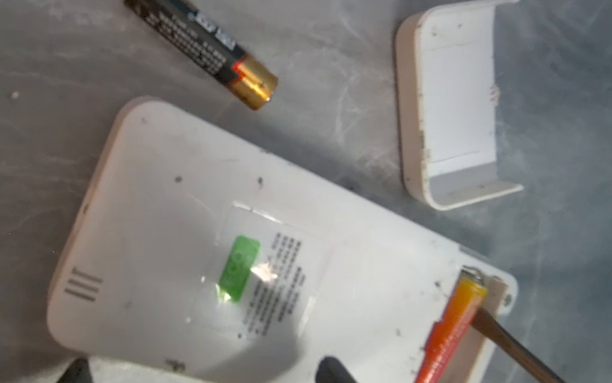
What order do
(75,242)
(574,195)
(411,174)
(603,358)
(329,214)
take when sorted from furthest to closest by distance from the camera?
1. (603,358)
2. (574,195)
3. (411,174)
4. (329,214)
5. (75,242)

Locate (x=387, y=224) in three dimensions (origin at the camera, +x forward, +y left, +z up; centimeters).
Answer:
(12.1, -2.1, -0.8)

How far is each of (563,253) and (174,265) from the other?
152mm

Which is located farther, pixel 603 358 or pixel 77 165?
pixel 603 358

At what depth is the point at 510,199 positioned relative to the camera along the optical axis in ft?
0.54

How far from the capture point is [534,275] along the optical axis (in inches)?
6.95

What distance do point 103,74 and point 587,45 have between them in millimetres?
164

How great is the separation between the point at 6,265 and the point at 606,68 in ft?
0.67

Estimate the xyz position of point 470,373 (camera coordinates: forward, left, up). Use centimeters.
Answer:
(14.6, -4.8, -5.1)

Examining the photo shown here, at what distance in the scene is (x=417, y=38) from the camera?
4.80 inches

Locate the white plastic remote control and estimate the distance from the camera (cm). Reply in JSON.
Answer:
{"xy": [192, 223], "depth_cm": 9.1}

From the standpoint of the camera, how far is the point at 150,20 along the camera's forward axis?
8.7cm

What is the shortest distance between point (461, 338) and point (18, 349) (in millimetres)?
130

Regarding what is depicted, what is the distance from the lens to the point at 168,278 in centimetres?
9.1

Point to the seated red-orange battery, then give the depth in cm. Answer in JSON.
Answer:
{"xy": [446, 341], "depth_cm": 13.8}

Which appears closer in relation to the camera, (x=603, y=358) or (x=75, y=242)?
(x=75, y=242)

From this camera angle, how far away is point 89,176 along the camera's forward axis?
3.71 inches

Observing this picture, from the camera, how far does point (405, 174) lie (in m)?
0.14

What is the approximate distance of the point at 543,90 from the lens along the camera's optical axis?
16.0 cm
